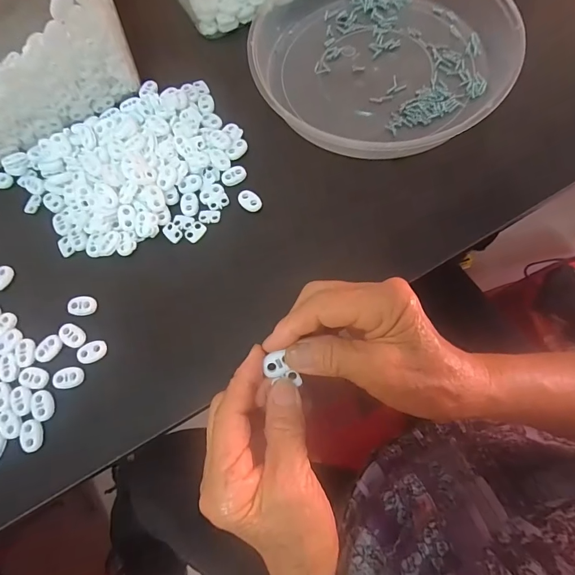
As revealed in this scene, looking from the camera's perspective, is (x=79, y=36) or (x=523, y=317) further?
(x=523, y=317)

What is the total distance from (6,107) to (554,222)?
3.869 ft

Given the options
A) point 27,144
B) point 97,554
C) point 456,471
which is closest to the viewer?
point 456,471

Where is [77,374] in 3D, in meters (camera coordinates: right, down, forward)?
(-0.159, 0.066, 0.289)

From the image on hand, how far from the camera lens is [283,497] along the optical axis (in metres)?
0.194

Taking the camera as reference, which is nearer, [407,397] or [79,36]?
[407,397]

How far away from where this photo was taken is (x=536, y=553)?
20.9 centimetres

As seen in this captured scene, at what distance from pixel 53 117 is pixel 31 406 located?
0.255m

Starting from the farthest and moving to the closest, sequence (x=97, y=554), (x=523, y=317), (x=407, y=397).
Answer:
(x=97, y=554) → (x=523, y=317) → (x=407, y=397)

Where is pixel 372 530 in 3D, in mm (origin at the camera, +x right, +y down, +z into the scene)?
(68, 193, 303)

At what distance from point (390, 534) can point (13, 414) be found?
0.979ft

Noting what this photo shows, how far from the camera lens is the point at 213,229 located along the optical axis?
1.077 ft

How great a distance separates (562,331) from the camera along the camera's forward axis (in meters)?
0.573

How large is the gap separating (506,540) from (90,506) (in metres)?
0.951

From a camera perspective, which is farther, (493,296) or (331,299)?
(493,296)

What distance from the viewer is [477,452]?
31.0cm

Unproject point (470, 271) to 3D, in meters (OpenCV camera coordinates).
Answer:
(0.519, -0.046, 1.082)

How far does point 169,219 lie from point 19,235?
0.133m

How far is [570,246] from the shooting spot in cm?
106.3

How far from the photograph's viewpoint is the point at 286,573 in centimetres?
20.4

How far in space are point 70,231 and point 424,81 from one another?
35.0cm

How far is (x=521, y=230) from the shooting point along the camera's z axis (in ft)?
3.367

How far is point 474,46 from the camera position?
36.9 cm
